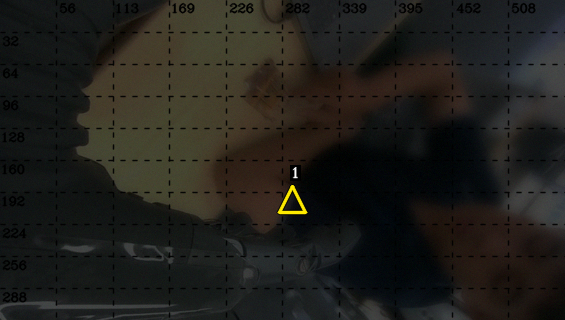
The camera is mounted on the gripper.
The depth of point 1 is 41.0 cm.
